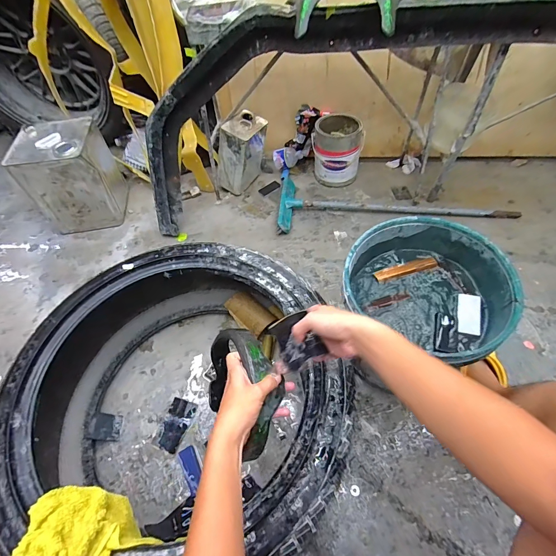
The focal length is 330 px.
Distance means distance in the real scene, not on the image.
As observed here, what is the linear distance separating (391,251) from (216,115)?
84.9 centimetres

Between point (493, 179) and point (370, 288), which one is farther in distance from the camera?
point (493, 179)

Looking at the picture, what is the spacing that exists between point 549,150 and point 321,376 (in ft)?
4.308

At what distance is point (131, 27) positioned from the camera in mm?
1160

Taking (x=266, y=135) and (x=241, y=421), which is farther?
(x=266, y=135)

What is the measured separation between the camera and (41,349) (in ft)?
2.177

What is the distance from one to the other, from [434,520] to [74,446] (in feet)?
2.622

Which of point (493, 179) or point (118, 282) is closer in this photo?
point (118, 282)

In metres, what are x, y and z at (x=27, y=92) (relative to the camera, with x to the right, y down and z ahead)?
(-1.103, -0.817, 1.446)

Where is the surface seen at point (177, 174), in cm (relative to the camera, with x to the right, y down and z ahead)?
(-32.6, -33.7, 106.4)

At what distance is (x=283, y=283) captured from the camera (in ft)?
2.353

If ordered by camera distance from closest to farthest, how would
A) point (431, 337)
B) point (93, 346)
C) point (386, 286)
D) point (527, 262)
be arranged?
point (431, 337)
point (386, 286)
point (93, 346)
point (527, 262)

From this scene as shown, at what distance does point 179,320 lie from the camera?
0.946 m

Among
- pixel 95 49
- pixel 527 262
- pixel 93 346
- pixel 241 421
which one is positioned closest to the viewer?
pixel 241 421

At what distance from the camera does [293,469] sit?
1.680 ft

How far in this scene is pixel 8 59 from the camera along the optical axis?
4.494ft

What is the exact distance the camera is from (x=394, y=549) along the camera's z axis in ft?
2.084

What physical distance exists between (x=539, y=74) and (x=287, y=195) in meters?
0.892

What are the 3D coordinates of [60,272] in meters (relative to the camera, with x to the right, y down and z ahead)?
(-0.738, -0.020, 1.111)

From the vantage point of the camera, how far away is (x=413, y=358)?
0.378 meters

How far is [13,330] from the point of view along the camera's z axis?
0.986 meters

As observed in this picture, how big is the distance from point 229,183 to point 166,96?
0.406 meters

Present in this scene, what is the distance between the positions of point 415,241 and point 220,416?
584 mm
